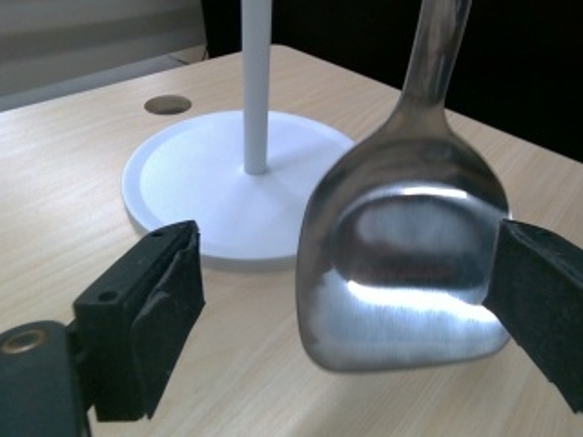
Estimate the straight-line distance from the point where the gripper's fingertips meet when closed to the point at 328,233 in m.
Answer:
0.034

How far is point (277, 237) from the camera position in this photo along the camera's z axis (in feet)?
0.901

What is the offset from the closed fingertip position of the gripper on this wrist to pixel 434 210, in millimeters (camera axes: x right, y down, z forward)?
(38, -11, 30)

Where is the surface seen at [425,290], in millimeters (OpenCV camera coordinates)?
(51, 28, 149)

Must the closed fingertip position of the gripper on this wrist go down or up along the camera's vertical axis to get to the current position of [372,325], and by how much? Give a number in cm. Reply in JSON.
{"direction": "down", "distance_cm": 3.3}

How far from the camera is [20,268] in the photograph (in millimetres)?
259

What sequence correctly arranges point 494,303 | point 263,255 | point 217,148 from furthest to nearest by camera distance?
point 217,148, point 263,255, point 494,303

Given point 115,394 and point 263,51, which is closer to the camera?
point 115,394

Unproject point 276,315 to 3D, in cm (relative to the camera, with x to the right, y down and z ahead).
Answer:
(-0.9, 5.9, 24.1)

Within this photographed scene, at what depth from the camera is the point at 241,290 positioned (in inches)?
9.98

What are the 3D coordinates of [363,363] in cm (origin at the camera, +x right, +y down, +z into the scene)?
(2.8, 5.6, 15.1)

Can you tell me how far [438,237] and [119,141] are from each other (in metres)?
0.329

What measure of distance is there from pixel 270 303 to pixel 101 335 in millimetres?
185

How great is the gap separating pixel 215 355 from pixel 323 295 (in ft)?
0.329

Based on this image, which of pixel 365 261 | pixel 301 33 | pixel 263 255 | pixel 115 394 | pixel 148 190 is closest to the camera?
pixel 115 394

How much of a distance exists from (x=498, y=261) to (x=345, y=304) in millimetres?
65

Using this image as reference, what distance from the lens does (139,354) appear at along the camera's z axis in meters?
0.069

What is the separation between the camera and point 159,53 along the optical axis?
1.592 metres

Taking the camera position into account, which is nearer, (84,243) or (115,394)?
(115,394)

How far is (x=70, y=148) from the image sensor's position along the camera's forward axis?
0.365 m

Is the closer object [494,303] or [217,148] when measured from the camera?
[494,303]

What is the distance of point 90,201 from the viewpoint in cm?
31.1

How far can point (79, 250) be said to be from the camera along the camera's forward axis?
0.273 meters

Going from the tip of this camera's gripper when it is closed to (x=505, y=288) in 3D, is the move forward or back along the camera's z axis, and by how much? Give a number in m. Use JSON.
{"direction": "back", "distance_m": 0.021}

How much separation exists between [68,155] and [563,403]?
40.5 cm

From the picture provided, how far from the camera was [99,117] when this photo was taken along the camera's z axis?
1.344ft

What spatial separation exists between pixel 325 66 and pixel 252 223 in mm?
349
